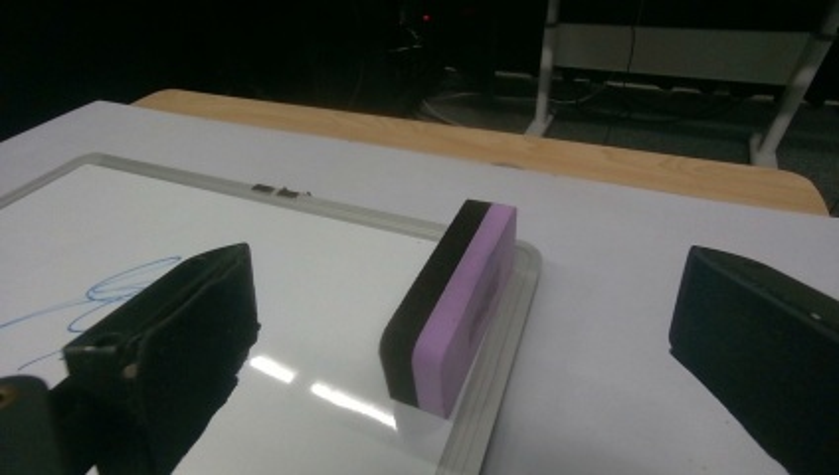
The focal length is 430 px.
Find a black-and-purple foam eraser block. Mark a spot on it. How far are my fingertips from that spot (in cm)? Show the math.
Where the fingertips would meet: at (452, 262), depth ≈ 11.2 cm
Black-and-purple foam eraser block: at (436, 329), depth ≈ 17.5 cm
Forward = object depth - fingertip depth = 17.5 - 11.2 = 6.3 cm
Right of the fingertips ≈ -0.2 cm
Down from the fingertips ≈ 3.1 cm
Distance = √(forward² + right² + down²) = √(6.3² + (-0.2)² + 3.1²) = 7.0 cm
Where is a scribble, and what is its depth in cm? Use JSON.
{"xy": [117, 287], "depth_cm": 27.9}
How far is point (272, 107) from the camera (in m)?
0.556
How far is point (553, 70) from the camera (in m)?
1.565
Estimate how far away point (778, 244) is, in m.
0.281
